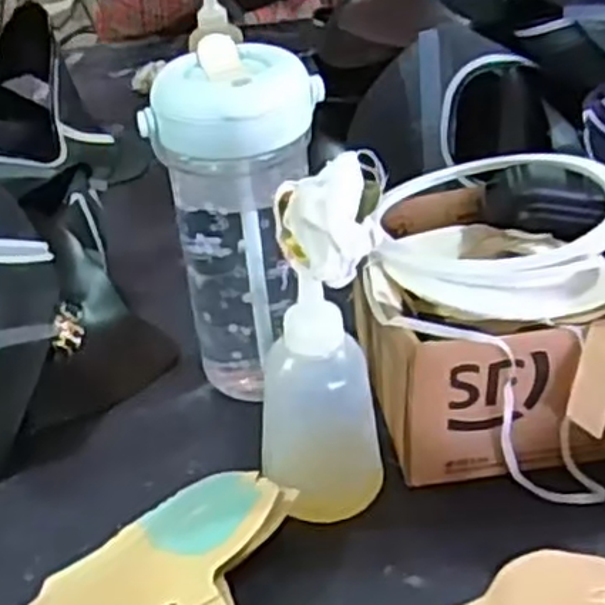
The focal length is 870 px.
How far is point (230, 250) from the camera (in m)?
0.49
